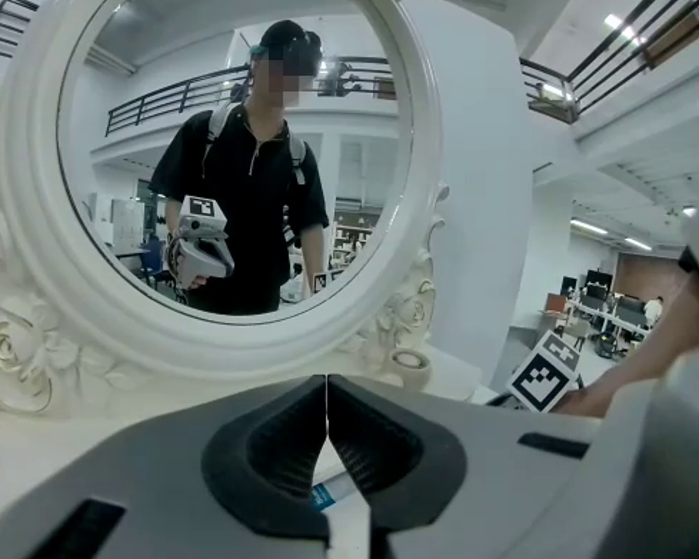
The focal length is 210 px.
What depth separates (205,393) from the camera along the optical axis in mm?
183

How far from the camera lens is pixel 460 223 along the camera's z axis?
63.1 cm

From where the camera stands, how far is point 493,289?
25.76 inches

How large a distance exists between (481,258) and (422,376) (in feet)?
1.687

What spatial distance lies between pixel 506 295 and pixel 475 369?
41.0cm

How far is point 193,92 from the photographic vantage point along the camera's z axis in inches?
87.53

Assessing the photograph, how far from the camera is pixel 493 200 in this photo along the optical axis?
0.611 metres

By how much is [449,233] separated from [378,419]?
0.668 m

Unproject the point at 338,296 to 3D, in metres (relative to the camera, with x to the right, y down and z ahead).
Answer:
(-0.015, 0.023, 0.282)

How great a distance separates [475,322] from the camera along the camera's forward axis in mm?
673

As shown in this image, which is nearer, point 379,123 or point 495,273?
point 495,273

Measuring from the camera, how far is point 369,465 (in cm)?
7.6

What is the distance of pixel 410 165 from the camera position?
32.5 cm

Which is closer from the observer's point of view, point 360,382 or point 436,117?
point 360,382

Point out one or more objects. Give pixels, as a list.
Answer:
- mirror [232,152]

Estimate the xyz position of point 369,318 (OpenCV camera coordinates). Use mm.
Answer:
(28, 53, 295)

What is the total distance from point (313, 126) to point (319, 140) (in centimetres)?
22.2
